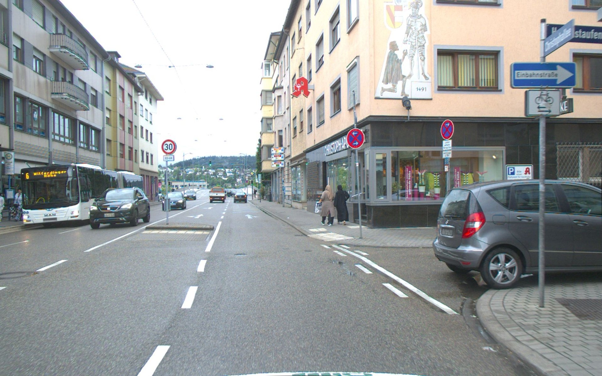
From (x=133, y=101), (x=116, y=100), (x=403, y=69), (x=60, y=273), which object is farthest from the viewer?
(x=133, y=101)

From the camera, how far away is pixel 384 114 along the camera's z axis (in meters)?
18.0

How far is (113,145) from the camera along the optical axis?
5130cm

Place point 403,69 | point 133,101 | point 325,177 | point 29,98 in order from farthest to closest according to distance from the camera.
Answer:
point 133,101 → point 29,98 → point 325,177 → point 403,69

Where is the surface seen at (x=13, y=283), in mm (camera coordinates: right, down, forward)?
(-4638, 1484, 8024)

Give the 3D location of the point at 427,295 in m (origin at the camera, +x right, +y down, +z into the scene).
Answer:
(1.72, 1.50, 7.18)

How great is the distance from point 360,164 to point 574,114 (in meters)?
8.26

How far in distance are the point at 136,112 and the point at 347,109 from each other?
49381 mm

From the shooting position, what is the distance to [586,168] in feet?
63.6

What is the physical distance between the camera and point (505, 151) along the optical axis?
737 inches

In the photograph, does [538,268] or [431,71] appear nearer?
[538,268]

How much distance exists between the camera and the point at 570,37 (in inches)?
222

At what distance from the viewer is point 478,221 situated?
7697 mm

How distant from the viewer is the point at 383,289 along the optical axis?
25.0 ft

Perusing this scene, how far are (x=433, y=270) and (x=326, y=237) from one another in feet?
22.4

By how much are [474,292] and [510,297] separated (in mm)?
573

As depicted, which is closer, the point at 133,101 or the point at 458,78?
the point at 458,78

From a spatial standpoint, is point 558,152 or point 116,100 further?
point 116,100

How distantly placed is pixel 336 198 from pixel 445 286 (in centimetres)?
1245

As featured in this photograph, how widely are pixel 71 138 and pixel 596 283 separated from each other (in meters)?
38.3

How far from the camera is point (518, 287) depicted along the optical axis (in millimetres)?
7564

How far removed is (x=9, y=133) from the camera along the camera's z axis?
24817mm

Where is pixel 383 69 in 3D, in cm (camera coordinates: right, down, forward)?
(276, -394, 1808)
